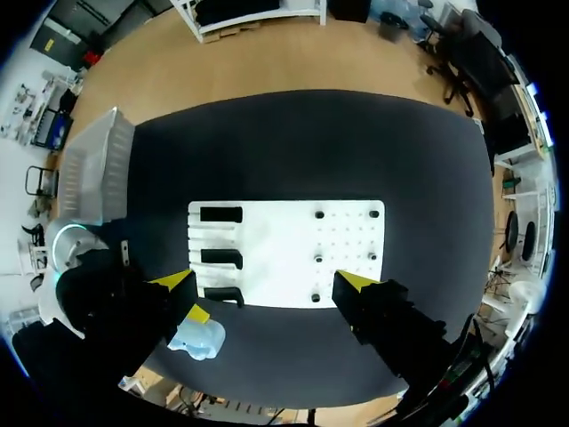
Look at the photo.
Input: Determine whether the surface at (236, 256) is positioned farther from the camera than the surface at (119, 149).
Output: No.
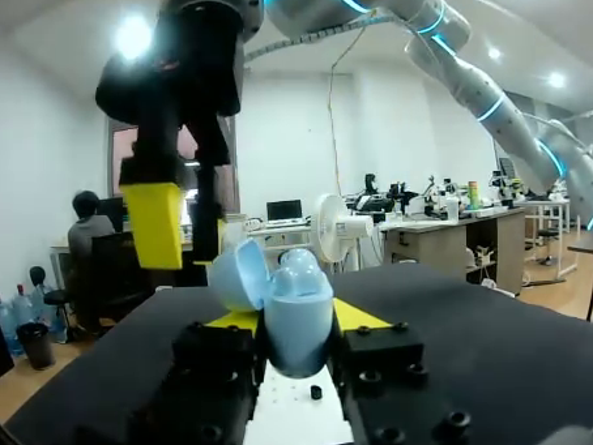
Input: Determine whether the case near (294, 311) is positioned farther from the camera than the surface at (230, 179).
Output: No.
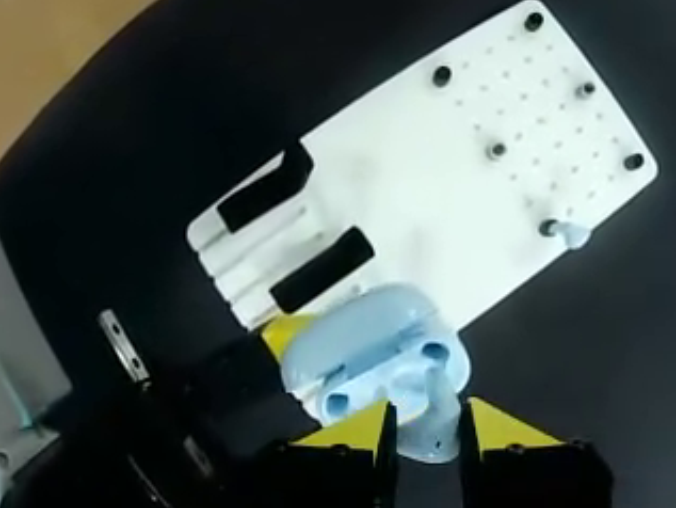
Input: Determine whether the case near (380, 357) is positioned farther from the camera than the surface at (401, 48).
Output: No.
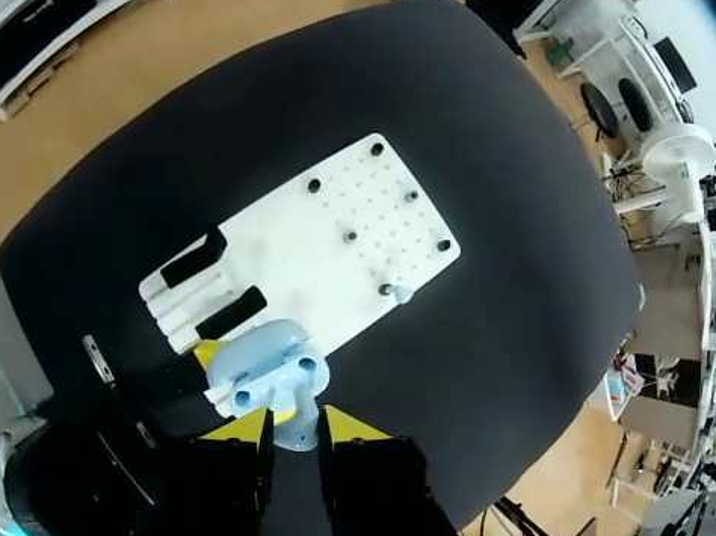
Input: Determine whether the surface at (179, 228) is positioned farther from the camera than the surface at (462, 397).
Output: No.
